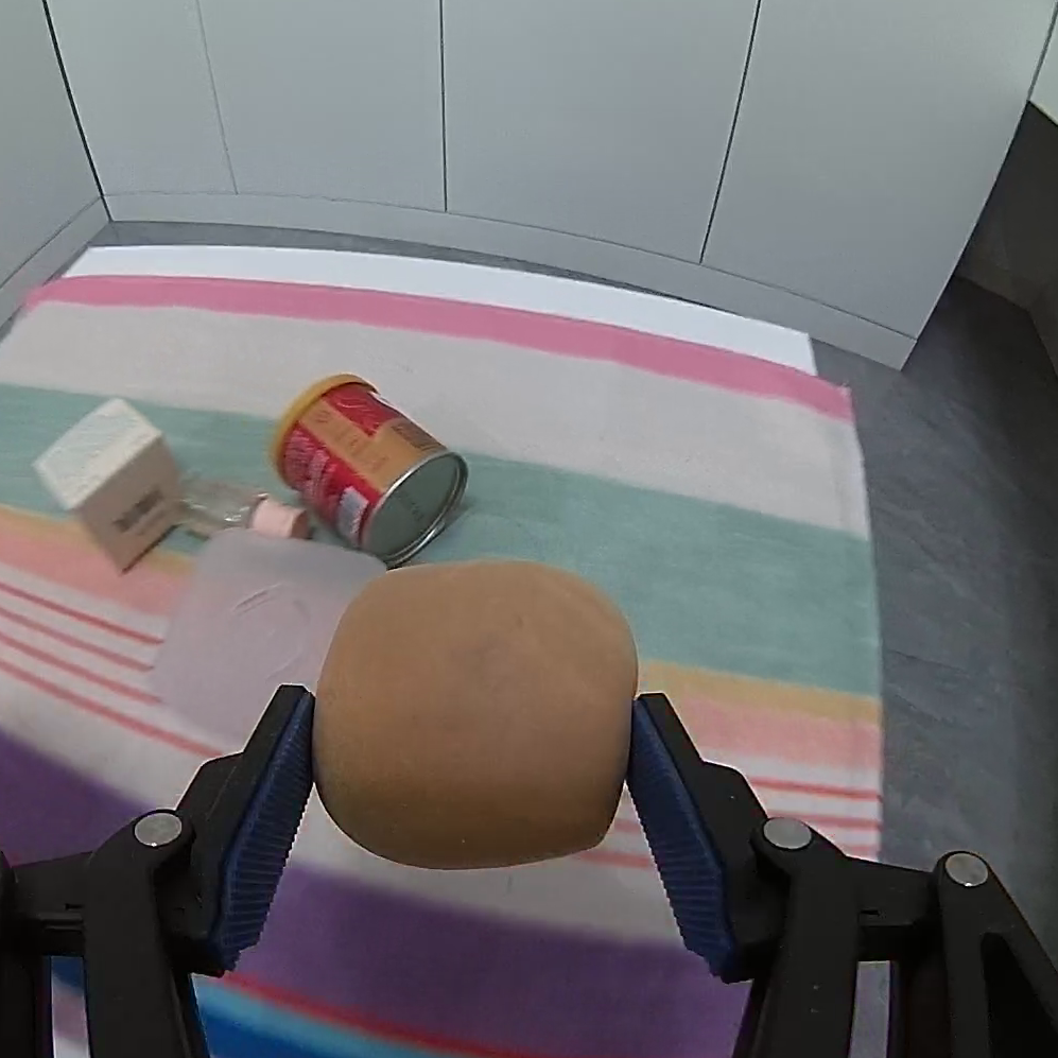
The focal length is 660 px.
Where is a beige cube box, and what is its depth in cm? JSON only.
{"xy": [110, 472], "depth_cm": 24.1}
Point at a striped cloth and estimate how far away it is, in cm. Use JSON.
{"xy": [505, 1052], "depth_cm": 17.2}
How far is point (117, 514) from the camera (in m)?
0.252
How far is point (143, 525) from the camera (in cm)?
26.8
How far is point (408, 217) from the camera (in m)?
1.140
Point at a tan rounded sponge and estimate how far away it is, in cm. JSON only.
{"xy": [475, 688], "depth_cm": 11.2}
